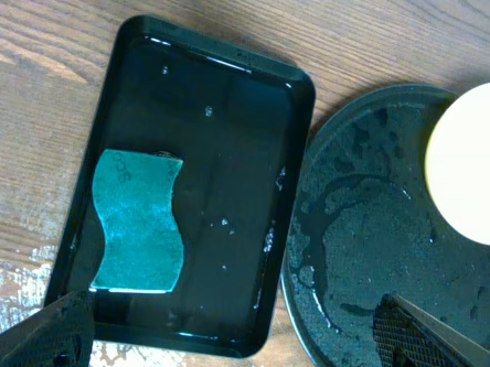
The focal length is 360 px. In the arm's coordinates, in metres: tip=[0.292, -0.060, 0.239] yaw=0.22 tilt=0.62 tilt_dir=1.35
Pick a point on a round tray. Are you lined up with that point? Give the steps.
Round tray: pixel (376, 274)
Where the gripper would land if it went straight down: (157, 247)
Gap right in the picture: about 0.237 m
Gap up in the picture: about -0.034 m
Picture right, in the arm's axes = (cos(yaw), sin(yaw)) = (cos(0.22), sin(0.22)) = (0.976, 0.218)
Picture up, in the arm's axes = (-sin(yaw), cos(yaw)) = (-0.218, 0.976)
Move = gap right * picture right + gap up * picture up = 0.237 * (0.976, 0.218) + (-0.034) * (-0.218, 0.976) = (0.239, 0.018) m
New position = tip + move = (0.292, -0.060) + (0.239, 0.018) = (0.531, -0.042) m
Distance to move = sqrt(0.239^2 + 0.018^2) = 0.240 m
Lined up (within 0.02 m)? 0.240 >= 0.02, so no
